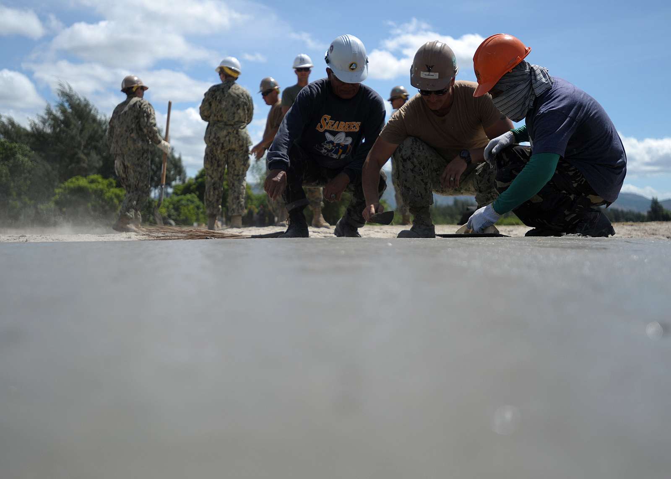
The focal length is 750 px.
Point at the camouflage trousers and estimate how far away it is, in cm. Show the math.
Position in the image: (552, 196)
Endpoints: (496, 162), (589, 212)
Apparent size = sqrt((589 - 496)^2 + (212 - 162)^2) = 106 px
Actual size ≈ 44.6 cm
Depth = focal length * actual size / apparent size = 750 * 44.6 / 106 = 315.6 cm
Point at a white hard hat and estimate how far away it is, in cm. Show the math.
Position in the image: (347, 59)
Endpoints: (338, 37), (357, 82)
Apparent size = sqrt((357 - 338)^2 + (82 - 37)^2) = 49 px
Actual size ≈ 24.7 cm
Depth = focal length * actual size / apparent size = 750 * 24.7 / 49 = 378.1 cm
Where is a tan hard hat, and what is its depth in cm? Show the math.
Position in the image: (433, 66)
Endpoints: (419, 89), (447, 45)
Apparent size = sqrt((447 - 419)^2 + (89 - 45)^2) = 52 px
Actual size ≈ 23.3 cm
Depth = focal length * actual size / apparent size = 750 * 23.3 / 52 = 336.1 cm
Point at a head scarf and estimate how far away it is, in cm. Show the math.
Position in the image: (521, 89)
Endpoints: (500, 111), (542, 67)
Apparent size = sqrt((542 - 500)^2 + (111 - 67)^2) = 61 px
Actual size ≈ 24.1 cm
Depth = focal length * actual size / apparent size = 750 * 24.1 / 61 = 296.3 cm
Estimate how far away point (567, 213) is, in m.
3.142
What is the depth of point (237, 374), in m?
1.239
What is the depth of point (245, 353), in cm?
126.0
